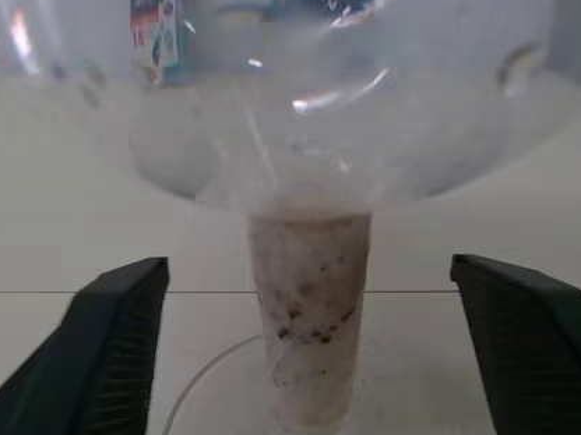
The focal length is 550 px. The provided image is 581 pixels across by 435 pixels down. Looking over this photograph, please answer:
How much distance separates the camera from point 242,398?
0.14 meters

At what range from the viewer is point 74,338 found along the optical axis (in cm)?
6.6

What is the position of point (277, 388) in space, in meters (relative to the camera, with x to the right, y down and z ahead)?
(-0.003, 0.036, 0.115)

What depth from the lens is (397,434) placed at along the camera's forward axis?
0.13 metres

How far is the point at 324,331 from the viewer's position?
0.307 feet

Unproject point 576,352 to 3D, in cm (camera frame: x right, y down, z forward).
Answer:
(3.4, 1.6, 6.8)

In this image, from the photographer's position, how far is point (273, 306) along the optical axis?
9.2cm

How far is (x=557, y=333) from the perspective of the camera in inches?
2.80

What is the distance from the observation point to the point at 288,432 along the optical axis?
0.13m

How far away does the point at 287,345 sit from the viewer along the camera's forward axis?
0.319 feet

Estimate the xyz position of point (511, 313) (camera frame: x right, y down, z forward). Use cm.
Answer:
(3.2, 1.4, 8.1)

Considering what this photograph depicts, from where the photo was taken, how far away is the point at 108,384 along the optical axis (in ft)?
0.21
